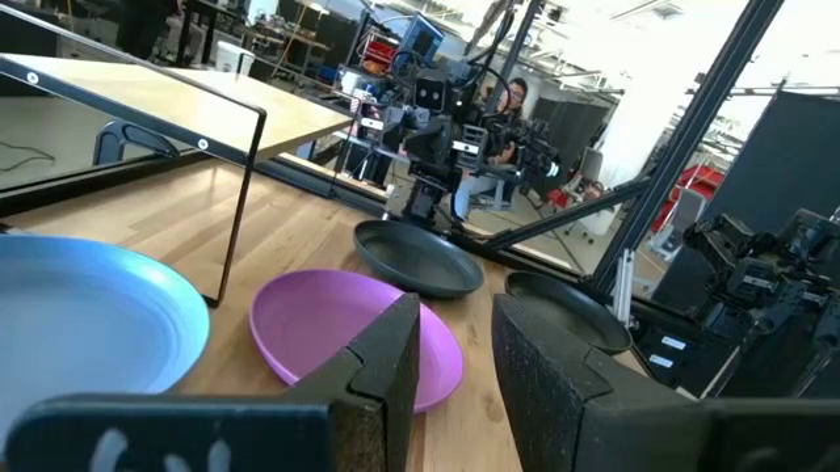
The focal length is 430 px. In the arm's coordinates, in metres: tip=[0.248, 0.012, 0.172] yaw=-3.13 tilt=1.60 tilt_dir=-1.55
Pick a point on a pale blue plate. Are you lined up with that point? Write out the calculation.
Pale blue plate: pixel (106, 320)
Spot straight below the gripper: below the picture
Error right in the picture ≈ -0.192 m
Error up in the picture ≈ 0.176 m
Picture right, in the arm's axes = (cos(yaw), sin(yaw)) = (cos(-3.13), sin(-3.13)) = (-1.000, -0.012)
Picture up, in the arm's axes = (-sin(yaw), cos(yaw)) = (0.012, -1.000)
Move = error right × picture right + error up × picture up = -0.192 × (-1.000, -0.012) + 0.176 × (0.012, -1.000) = (0.194, -0.174) m
New position = tip + move = (0.248, 0.012) + (0.194, -0.174) = (0.442, -0.162) m
Distance to move = √(0.194² + (-0.174)²) = 0.261 m
Lined up (within 0.02 m)? 0.261 ≥ 0.02, so no
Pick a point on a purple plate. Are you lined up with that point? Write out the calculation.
Purple plate: pixel (316, 307)
Spot straight below the gripper: below the picture
Error right in the picture ≈ -0.059 m
Error up in the picture ≈ 0.290 m
Picture right, in the arm's axes = (cos(yaw), sin(yaw)) = (cos(-3.13), sin(-3.13)) = (-1.000, -0.012)
Picture up, in the arm's axes = (-sin(yaw), cos(yaw)) = (0.012, -1.000)
Move = error right × picture right + error up × picture up = -0.059 × (-1.000, -0.012) + 0.290 × (0.012, -1.000) = (0.062, -0.289) m
New position = tip + move = (0.248, 0.012) + (0.062, -0.289) = (0.310, -0.277) m
Distance to move = √(0.062² + (-0.289)²) = 0.296 m
Lined up (within 0.02 m)? 0.296 ≥ 0.02, so no
